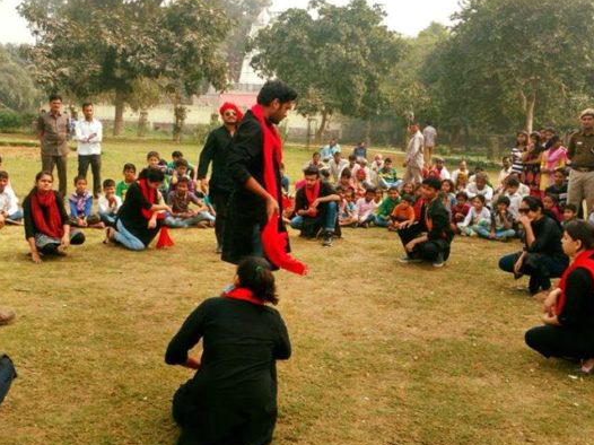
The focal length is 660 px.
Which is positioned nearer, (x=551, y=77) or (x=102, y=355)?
(x=102, y=355)

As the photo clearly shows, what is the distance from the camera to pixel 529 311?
272 inches

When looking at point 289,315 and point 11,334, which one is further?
point 289,315

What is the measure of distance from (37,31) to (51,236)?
25.8 metres

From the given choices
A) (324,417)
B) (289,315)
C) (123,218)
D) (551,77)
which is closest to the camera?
(324,417)

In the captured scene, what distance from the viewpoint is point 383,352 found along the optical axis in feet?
18.0

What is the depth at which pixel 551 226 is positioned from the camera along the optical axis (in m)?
7.48

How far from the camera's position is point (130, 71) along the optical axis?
101ft

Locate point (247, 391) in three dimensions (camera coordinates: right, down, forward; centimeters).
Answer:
(-27, 93, 357)

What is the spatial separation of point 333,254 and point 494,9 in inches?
862

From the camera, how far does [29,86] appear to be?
156 ft

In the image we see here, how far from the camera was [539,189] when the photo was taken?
1286 cm

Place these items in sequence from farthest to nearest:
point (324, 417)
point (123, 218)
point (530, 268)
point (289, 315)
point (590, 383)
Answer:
point (123, 218) → point (530, 268) → point (289, 315) → point (590, 383) → point (324, 417)

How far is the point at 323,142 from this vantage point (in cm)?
3948

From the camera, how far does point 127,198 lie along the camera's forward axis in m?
9.10

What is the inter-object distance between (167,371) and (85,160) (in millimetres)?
7510

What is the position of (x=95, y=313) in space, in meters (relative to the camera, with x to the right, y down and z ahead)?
(-1.88, 0.85, 6.06)

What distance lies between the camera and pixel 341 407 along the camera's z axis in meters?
4.39

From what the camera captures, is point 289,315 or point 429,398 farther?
point 289,315

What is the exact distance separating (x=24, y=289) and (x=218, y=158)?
2.86 m

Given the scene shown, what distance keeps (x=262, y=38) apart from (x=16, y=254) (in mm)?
29125

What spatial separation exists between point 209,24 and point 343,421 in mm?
30224

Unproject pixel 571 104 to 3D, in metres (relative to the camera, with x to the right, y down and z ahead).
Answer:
(11.89, -5.10, 28.74)
